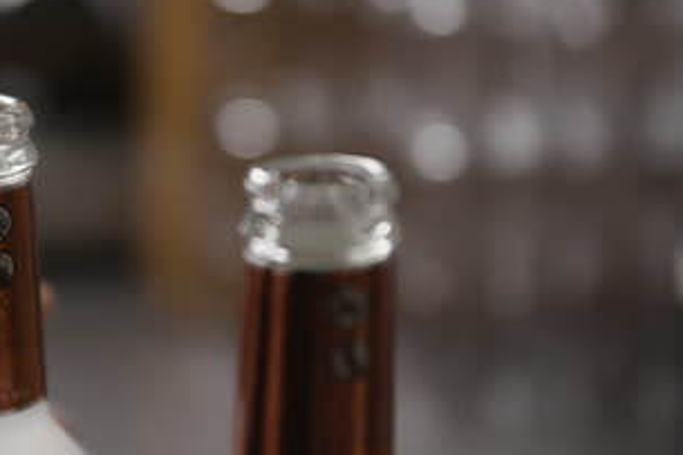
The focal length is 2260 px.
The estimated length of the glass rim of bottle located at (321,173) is 29 mm.
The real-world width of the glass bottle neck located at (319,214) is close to 29 mm.
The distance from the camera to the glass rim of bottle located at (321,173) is 459 mm.
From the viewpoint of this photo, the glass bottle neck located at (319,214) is 451 mm away.
